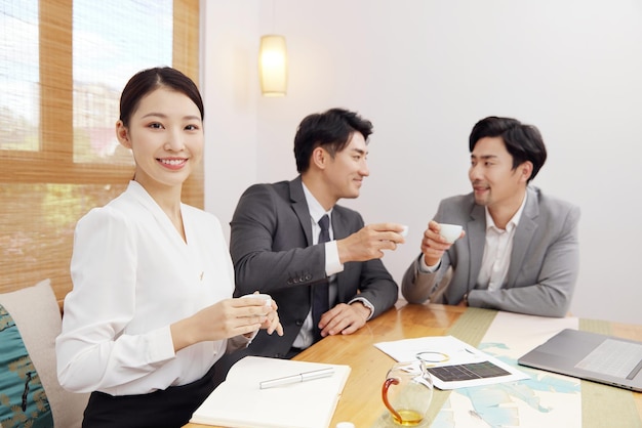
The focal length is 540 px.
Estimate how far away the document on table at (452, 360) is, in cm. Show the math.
Edge pixels: (374, 345), (529, 377)
Real span across the view: about 39.8 cm
Span in the image = sqrt((529 - 374)^2 + (377 - 345)^2) = 158 px
Distance = focal length * real span / span in the image = 540 * 39.8 / 158 = 136.0 cm
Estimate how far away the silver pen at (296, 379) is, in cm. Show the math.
Edge pixels: (258, 387), (334, 370)
Real span across the view: about 16.5 cm
Span in the image = sqrt((334 - 258)^2 + (387 - 370)^2) = 78 px
Distance = focal length * real span / span in the image = 540 * 16.5 / 78 = 114.2 cm
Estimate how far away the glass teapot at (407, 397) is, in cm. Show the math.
Edge pixels: (407, 362), (407, 426)
Real span across the view: about 12.0 cm
Span in the image = 426 - 362 = 64 px
Distance = focal length * real span / span in the image = 540 * 12.0 / 64 = 101.2 cm
